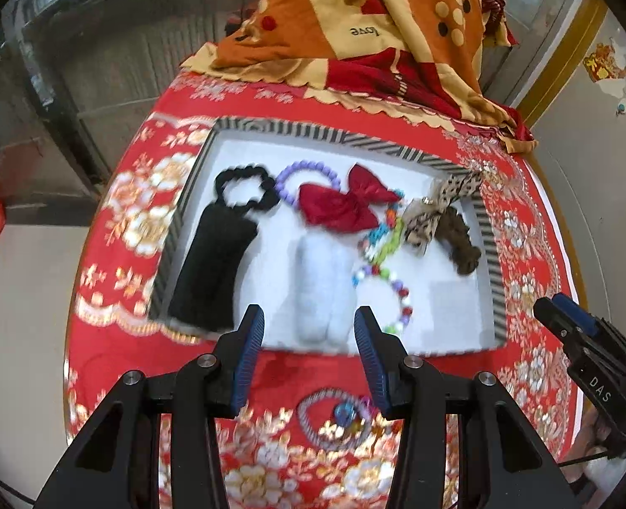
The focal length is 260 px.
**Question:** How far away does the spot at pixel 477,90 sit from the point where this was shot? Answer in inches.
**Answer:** 15.8

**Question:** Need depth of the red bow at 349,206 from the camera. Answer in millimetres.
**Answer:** 242

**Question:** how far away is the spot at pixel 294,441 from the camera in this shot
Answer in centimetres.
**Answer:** 17.5

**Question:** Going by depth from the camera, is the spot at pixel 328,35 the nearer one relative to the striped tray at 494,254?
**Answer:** No

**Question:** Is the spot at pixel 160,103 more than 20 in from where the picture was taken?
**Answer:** No

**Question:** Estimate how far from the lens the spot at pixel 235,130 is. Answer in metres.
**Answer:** 0.267

